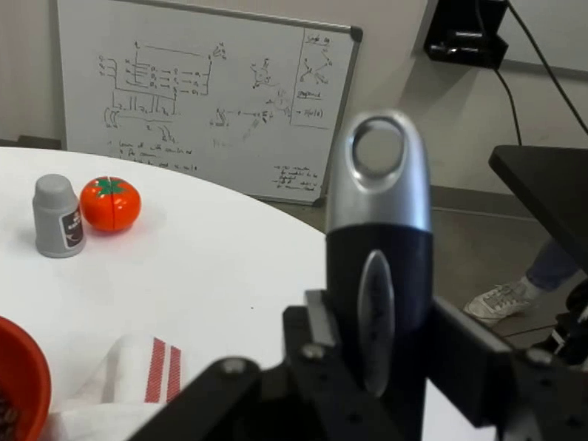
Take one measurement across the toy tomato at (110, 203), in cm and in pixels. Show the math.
Physical size ≈ 5.6 cm
Opposite edges: (110, 177), (110, 231)
Apparent size = 231 - 177 = 54 px
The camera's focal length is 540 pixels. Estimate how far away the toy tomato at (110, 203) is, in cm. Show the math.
Depth = focal length × physical size / apparent size = 540 × 5.6 / 54 = 56.0 cm
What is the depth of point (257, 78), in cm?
188.5
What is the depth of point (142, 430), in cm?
9.9
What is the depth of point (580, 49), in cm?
184.1
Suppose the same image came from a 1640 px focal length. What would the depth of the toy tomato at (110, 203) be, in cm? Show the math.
Depth = focal length × physical size / apparent size = 1640 × 5.6 / 54 = 170.1 cm
